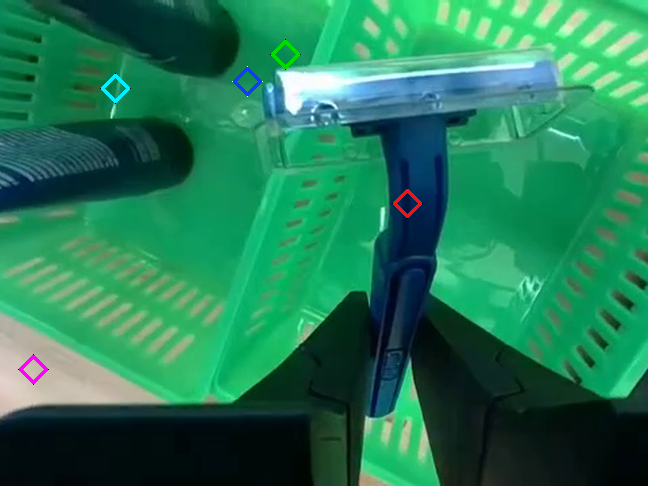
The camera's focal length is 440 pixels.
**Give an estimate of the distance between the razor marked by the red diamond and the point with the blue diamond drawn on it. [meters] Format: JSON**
{"estimate_m": 0.132}

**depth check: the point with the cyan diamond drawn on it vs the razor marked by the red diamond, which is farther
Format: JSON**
{"estimate": "point with the cyan diamond drawn on it"}

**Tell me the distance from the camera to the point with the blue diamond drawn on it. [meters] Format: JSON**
{"estimate_m": 0.176}

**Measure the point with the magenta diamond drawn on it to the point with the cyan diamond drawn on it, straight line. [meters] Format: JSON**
{"estimate_m": 0.160}

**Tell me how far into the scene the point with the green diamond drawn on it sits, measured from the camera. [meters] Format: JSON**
{"estimate_m": 0.169}

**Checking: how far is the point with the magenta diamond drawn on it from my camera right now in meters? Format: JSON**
{"estimate_m": 0.247}

